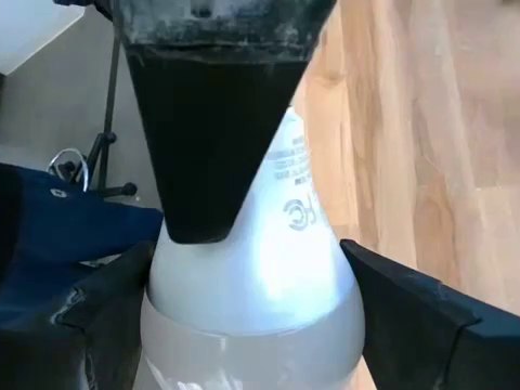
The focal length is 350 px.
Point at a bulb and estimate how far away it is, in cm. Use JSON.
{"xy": [252, 315], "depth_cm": 7.1}
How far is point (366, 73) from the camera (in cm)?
34.7
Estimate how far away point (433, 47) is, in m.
0.31
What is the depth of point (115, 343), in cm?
7.3
